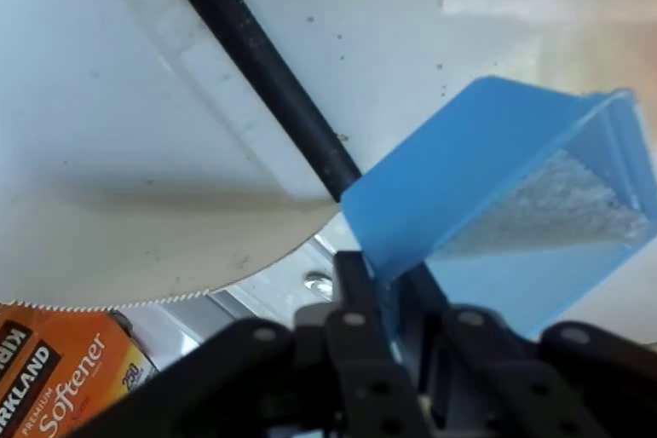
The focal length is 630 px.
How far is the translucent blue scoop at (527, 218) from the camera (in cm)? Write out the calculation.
True size ~ 6.3 cm
Opposite edges: (438, 111), (588, 292)
Size in the image = sqrt((588 - 438)**2 + (292 - 111)**2) = 235 px
Distance = focal length * true size / size in the image = 630 * 6.3 / 235 = 16.9 cm
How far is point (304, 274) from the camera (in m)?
0.393
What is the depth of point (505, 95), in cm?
16.4
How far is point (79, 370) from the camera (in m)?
0.446
